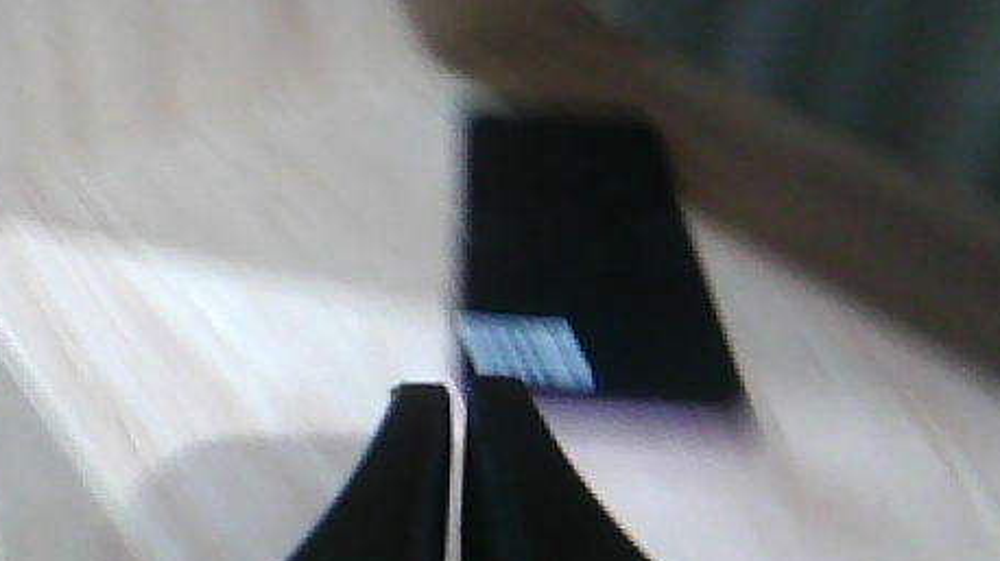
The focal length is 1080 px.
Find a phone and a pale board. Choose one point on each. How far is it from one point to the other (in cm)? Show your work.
Phone: at (590, 249), depth ≈ 33.6 cm
Pale board: at (197, 249), depth ≈ 32.7 cm
Gap in the image plane ≈ 12.0 cm
Depth gap = 33.6 − 32.7 = 0.9 cm
Total distance = √(gap in the image plane² + depth gap²) = √(12.0² + 0.9²) = 12.0 cm
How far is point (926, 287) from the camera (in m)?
0.339
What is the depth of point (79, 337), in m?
0.290
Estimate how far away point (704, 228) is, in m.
0.359
